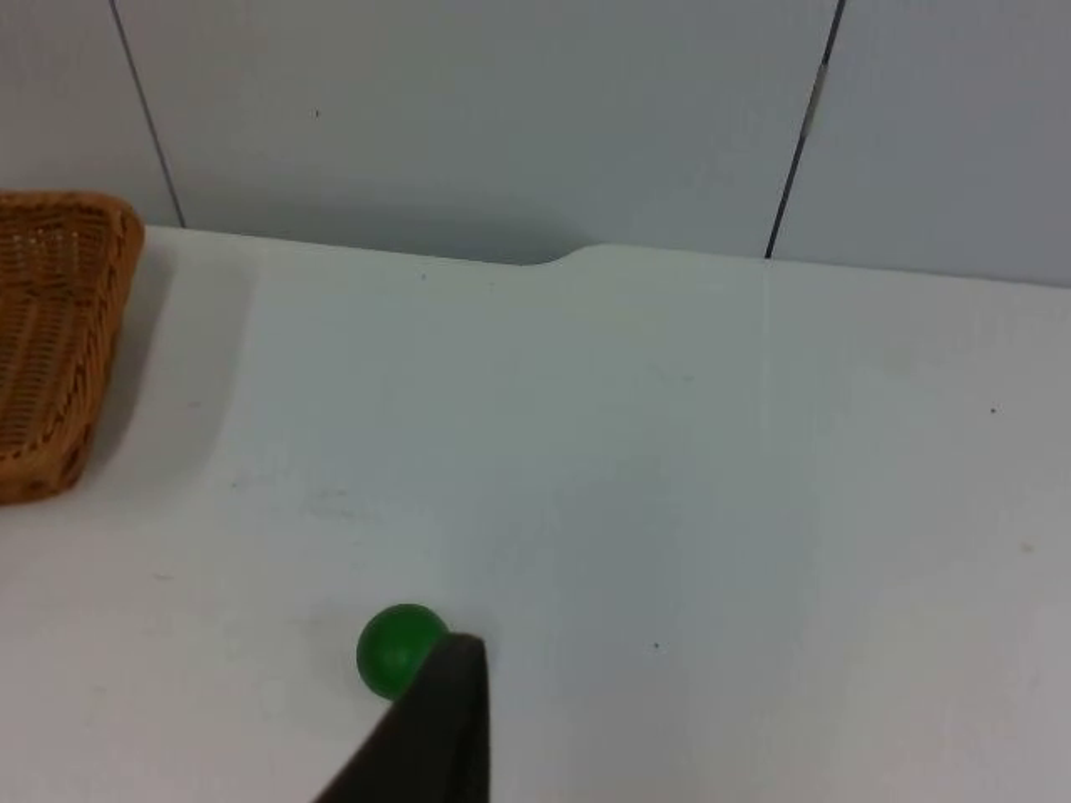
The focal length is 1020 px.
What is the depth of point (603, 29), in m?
0.56
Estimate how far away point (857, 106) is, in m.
0.58
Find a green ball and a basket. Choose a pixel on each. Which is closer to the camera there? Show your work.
Green ball: at (399, 636), depth ≈ 46.6 cm
Basket: at (69, 243), depth ≈ 61.4 cm
Compare the depths: 46.6 < 61.4
Closer: green ball
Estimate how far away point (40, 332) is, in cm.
61.5
